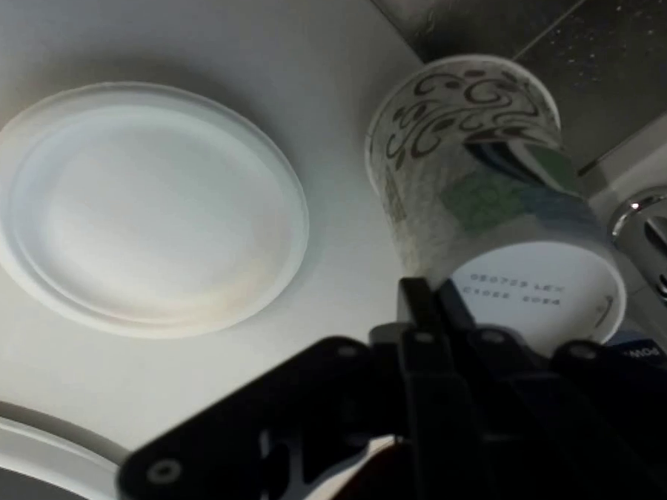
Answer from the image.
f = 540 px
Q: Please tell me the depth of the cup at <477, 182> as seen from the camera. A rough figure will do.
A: 18 centimetres.
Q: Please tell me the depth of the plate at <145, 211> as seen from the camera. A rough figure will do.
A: 27 centimetres.
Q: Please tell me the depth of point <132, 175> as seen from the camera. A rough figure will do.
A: 25 centimetres.
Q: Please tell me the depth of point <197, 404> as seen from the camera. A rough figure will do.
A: 38 centimetres.
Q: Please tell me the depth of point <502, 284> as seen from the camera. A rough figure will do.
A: 17 centimetres.
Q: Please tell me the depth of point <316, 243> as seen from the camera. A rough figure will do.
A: 30 centimetres.
